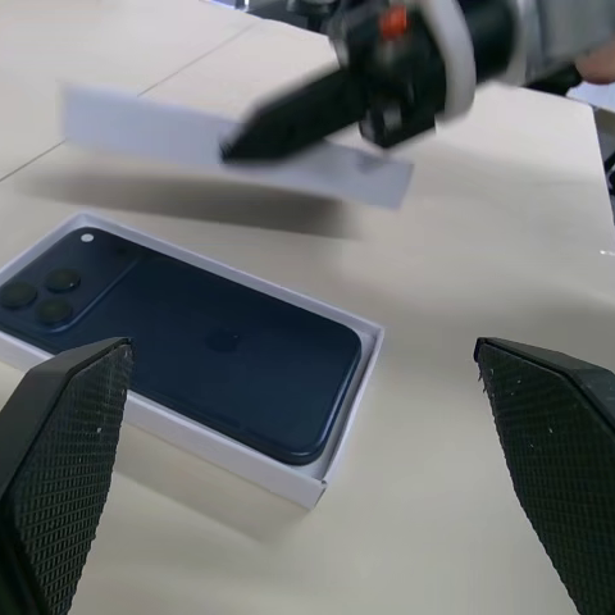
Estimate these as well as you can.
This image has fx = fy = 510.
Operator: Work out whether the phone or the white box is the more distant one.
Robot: The phone is the farther one.
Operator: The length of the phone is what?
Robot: Probably 158mm.
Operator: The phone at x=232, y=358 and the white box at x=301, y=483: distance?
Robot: Around 64mm, point to point.
